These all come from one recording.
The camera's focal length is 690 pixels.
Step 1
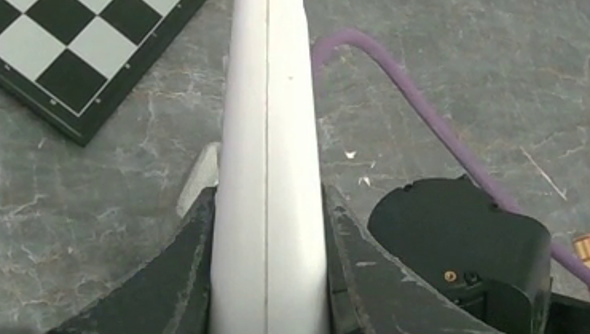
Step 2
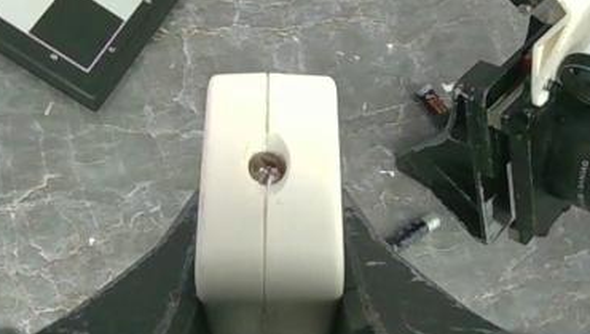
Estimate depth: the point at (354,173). 40.4 cm
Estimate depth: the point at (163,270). 10.0 cm
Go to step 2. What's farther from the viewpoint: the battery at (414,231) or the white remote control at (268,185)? The battery
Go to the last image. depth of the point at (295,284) 9.7 cm
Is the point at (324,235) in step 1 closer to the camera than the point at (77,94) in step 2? Yep
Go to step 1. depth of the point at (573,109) 75.1 cm
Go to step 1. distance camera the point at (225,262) 10.2 cm
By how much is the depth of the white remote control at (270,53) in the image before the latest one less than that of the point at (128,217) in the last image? 21.7 cm
